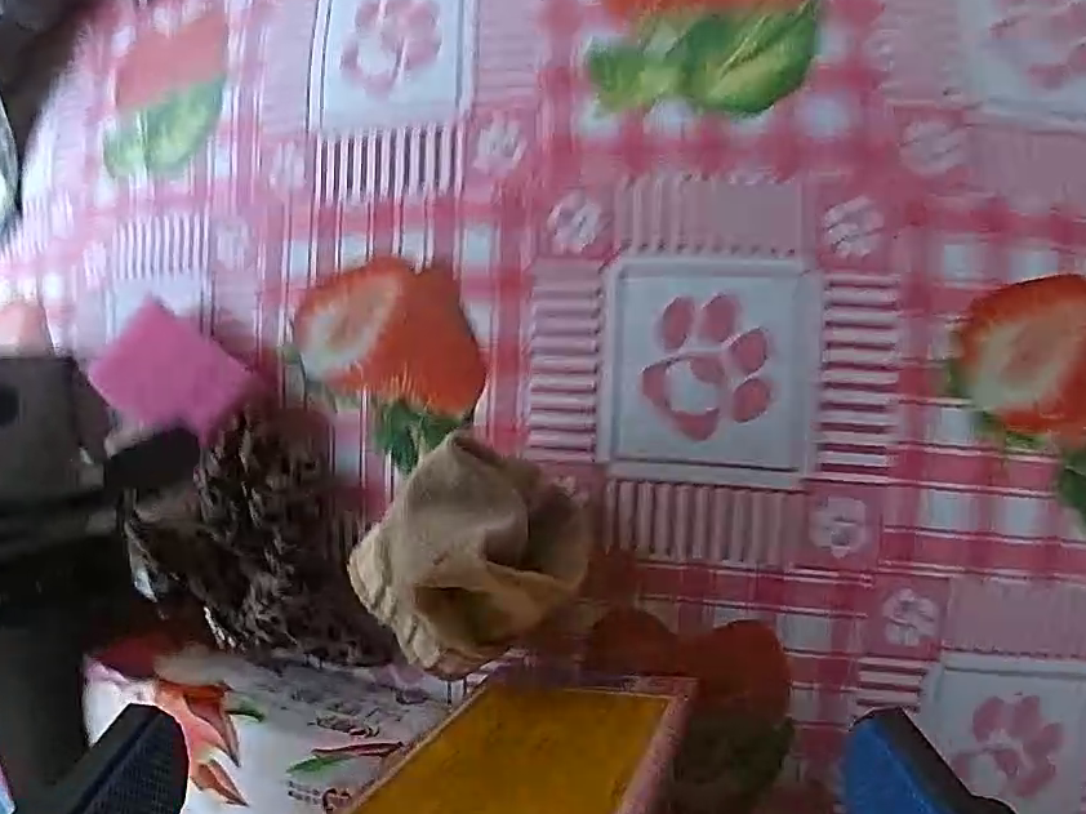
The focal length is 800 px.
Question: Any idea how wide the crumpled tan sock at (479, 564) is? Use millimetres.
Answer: 75 mm

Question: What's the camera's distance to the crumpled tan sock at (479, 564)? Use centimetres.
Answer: 22.8 cm

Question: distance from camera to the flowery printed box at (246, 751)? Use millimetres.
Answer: 264 mm

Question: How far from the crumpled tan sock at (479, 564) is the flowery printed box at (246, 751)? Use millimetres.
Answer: 118 mm

